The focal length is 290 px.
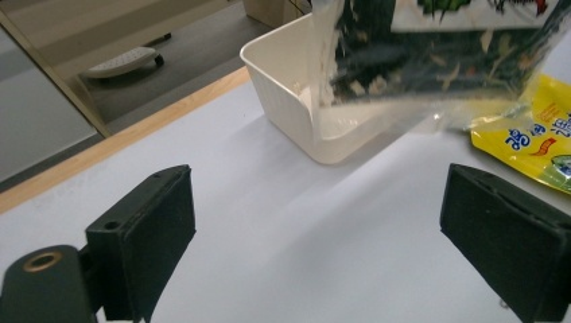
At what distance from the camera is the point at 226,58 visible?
1.665m

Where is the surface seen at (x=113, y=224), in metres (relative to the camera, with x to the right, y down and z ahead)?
(-0.038, 0.014, 0.064)

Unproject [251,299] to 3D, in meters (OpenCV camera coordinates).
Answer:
(-0.028, 0.111, 0.234)

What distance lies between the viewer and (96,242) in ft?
0.201

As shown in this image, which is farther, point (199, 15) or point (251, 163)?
point (199, 15)

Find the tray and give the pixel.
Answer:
(283, 86)

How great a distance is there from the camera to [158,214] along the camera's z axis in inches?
2.93

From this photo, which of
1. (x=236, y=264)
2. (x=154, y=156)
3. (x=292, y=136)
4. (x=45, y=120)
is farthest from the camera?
(x=45, y=120)

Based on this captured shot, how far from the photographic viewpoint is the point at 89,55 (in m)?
1.157

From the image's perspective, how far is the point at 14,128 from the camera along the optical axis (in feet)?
3.619

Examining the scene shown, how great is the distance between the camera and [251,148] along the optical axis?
34.0 centimetres

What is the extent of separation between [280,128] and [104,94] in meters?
1.658

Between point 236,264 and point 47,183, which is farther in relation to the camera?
point 47,183

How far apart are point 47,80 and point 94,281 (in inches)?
54.19

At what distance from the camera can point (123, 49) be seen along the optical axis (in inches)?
47.84

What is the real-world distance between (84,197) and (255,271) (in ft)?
0.744

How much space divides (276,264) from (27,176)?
144.1 centimetres

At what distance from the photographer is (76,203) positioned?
0.326 m
